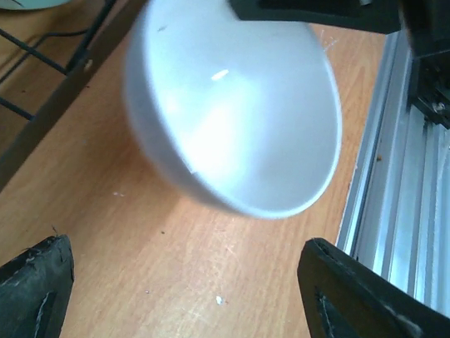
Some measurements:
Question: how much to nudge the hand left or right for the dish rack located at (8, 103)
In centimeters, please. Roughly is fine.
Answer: For the fingers to line up with the dish rack located at (8, 103), the hand should shift 9 centimeters left.

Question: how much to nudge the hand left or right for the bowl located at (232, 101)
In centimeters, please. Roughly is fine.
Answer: For the fingers to line up with the bowl located at (232, 101), the hand should shift 3 centimeters right.

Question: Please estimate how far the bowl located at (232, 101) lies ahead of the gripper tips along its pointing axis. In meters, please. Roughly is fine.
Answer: Measured along the approach axis, the fingertips are short of the bowl located at (232, 101) by 0.12 meters.

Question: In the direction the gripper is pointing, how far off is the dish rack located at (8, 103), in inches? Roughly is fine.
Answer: The axial distance from the jaws to the dish rack located at (8, 103) is 4 inches.

